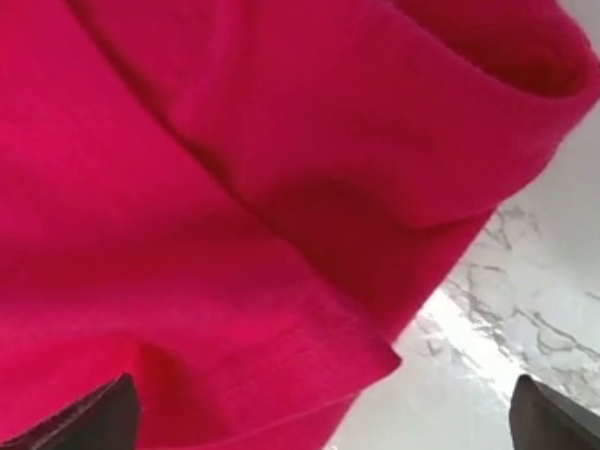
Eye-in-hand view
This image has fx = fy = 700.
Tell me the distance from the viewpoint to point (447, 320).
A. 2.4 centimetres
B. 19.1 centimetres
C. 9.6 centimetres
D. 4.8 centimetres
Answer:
B
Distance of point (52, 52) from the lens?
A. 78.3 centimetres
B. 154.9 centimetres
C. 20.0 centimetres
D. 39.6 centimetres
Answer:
C
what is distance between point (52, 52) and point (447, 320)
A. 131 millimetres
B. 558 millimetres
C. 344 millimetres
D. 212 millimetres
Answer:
A
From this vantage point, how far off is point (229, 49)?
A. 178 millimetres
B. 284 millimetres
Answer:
A
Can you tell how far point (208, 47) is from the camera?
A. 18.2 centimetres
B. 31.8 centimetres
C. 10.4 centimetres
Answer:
A
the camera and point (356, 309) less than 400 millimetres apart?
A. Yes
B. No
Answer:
A
